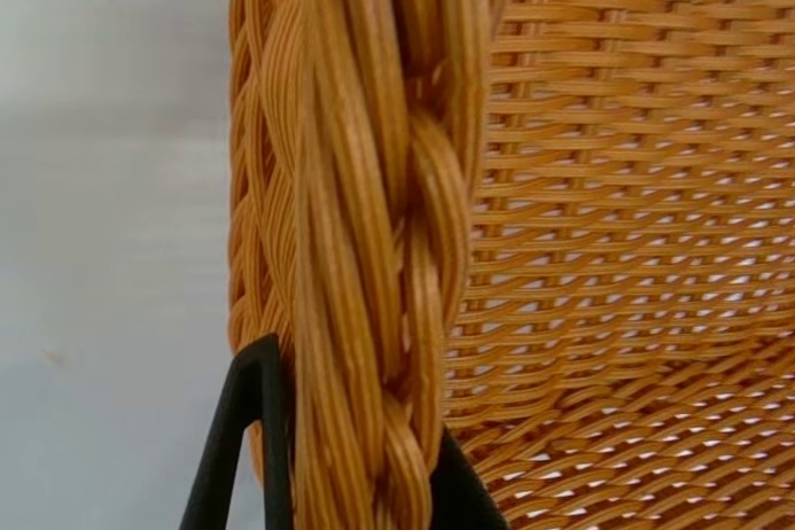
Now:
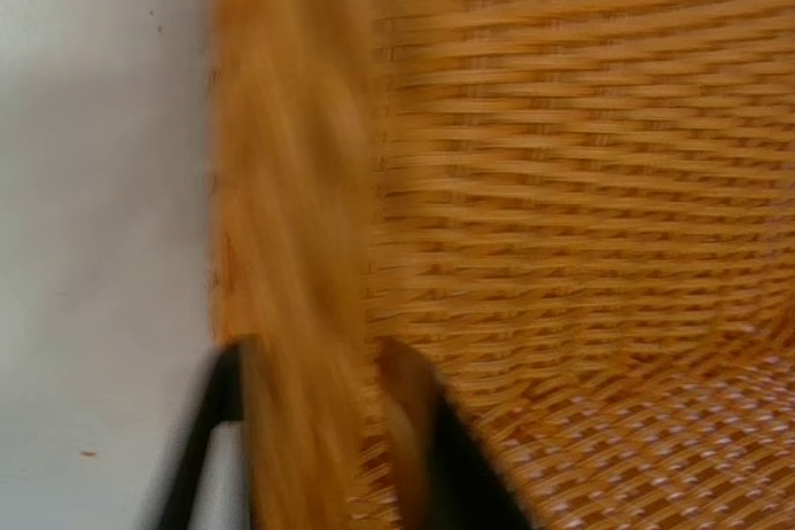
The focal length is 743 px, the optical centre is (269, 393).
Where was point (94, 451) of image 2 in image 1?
[62, 360]
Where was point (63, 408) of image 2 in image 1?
[35, 320]
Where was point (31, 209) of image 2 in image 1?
[8, 146]
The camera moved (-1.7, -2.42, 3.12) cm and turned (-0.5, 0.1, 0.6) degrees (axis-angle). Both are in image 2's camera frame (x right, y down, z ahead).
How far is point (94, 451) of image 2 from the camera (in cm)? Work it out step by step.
Same point in image 1: (62, 360)
Lens distortion: small
With the camera's turn undone = (62, 360) rotated by (0.5, -0.1, -0.6) degrees = (60, 356)
Shift in y = 356 - 451 = -95 px
Pixels from centre = 356 - 393 = -37 px
Depth = (focal length · move down - pixels from centre · move ahead) / shift = (743 · (-2.42) - (-37) · 3.12) / (-95) = (-1798.06 - (-115.44)) / (-95) = -1682.62 / (-95) = 17.7 cm
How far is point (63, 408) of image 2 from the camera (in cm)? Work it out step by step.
Same point in image 1: (35, 320)
Lens distortion: small
With the camera's turn undone = (35, 320) rotated by (0.5, -0.1, -0.6) degrees = (33, 316)
Shift in y = 316 - 408 = -92 px
Pixels from centre = 316 - 393 = -77 px
Depth = (focal length · move down - pixels from centre · move ahead) / shift = (743 · (-2.42) - (-77) · 3.12) / (-92) = (-1798.06 - (-240.24)) / (-92) = -1557.82 / (-92) = 16.9 cm
